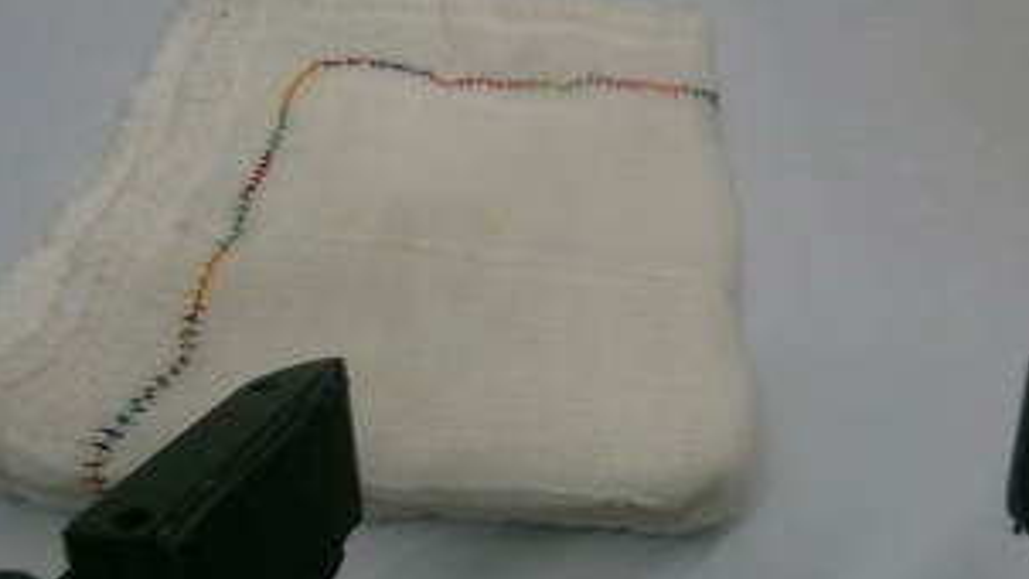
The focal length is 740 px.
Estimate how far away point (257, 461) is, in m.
0.072
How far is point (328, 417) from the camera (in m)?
0.086
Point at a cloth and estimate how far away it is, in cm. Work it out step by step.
Location: (407, 189)
Edge pixels: (49, 230), (737, 258)
Size in the image = sqrt((737 - 49)^2 + (258 - 230)^2) = 689 px
Actual size ≈ 15.2 cm
Distance from the camera = focal length * actual size / size in the image = 740 * 15.2 / 689 = 16.3 cm
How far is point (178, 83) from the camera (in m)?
0.189
